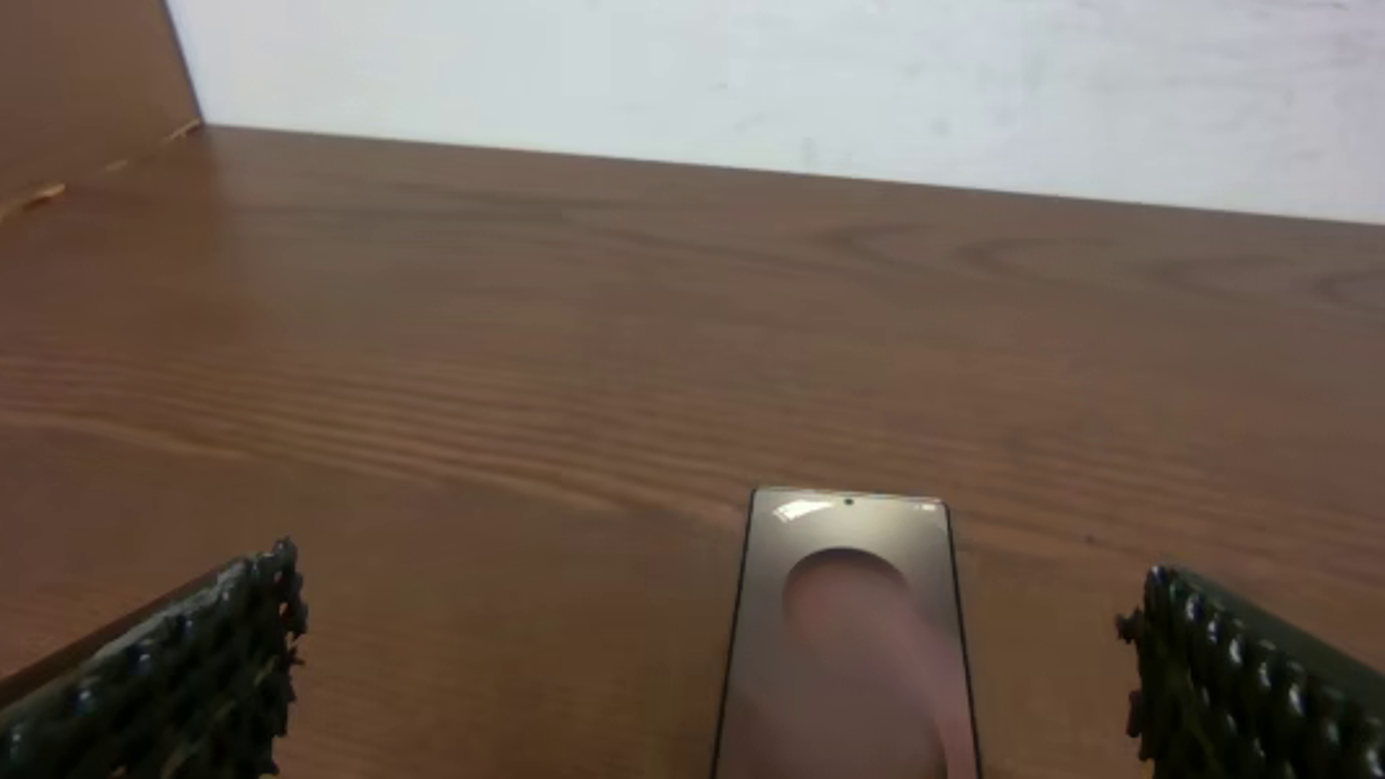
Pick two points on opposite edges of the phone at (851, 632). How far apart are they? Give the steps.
Actual size ≈ 7.9 cm
Edge pixels: (733, 632), (961, 632)
Size in the image = 961 − 733 = 228 px
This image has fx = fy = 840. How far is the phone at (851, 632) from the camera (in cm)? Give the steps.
Distance from the camera = focal length × actual size ÷ size in the image = 840 × 7.9 ÷ 228 = 29.1 cm
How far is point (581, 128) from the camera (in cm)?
63.7
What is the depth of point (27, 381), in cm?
39.0
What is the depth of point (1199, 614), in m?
0.083
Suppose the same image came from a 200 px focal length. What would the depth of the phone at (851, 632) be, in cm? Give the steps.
Distance from the camera = focal length × actual size ÷ size in the image = 200 × 7.9 ÷ 228 = 6.9 cm
